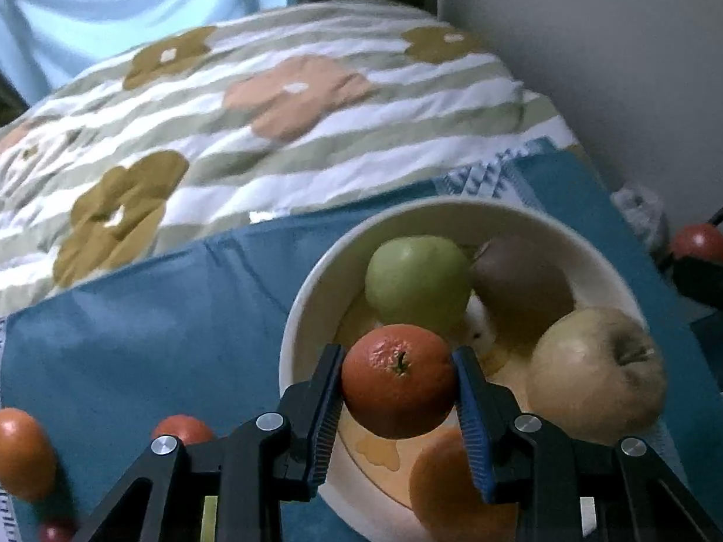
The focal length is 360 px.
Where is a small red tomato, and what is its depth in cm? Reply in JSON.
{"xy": [703, 241], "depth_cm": 11.2}
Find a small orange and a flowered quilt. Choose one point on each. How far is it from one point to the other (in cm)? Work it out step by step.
Small orange: pixel (397, 376), depth ≈ 9.7 cm
Flowered quilt: pixel (198, 132), depth ≈ 53.8 cm
Offset in the image plane ≈ 44.2 cm
Depth offset = 53.8 − 9.7 = 44.1 cm
Total distance = √(offset in the image plane² + depth offset²) = √(44.2² + 44.1²) = 62.4 cm
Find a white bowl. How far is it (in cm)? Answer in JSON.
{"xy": [465, 220], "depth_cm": 21.6}
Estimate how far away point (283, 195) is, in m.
0.502
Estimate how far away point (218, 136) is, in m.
0.542
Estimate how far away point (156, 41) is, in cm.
72.8
